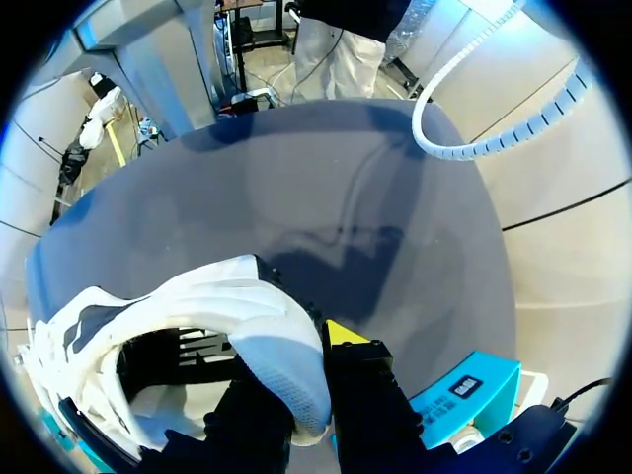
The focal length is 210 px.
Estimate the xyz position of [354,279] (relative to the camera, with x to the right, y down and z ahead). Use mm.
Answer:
(62, 60, 321)

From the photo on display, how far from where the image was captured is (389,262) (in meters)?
0.335

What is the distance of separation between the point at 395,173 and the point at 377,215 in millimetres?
104

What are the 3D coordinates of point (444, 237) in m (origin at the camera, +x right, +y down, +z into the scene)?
(0.263, -0.009, 0.362)

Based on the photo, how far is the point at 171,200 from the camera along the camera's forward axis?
0.984 ft

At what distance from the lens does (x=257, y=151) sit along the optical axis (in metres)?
0.338

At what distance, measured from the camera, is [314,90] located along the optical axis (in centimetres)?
90.8

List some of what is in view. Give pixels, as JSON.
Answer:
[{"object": "shoe", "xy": [197, 295]}]

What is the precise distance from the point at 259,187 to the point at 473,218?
1.548 feet

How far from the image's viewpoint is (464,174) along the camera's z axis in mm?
409

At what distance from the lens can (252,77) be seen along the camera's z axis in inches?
50.68

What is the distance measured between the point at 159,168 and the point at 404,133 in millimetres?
524

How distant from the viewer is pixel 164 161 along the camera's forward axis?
1.015 ft

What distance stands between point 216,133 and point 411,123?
0.438m

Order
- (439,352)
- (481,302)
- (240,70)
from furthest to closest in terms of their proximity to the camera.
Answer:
1. (240,70)
2. (481,302)
3. (439,352)

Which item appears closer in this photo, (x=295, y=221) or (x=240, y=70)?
(x=295, y=221)

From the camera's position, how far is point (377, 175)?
363mm

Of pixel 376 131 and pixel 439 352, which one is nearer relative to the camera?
pixel 439 352
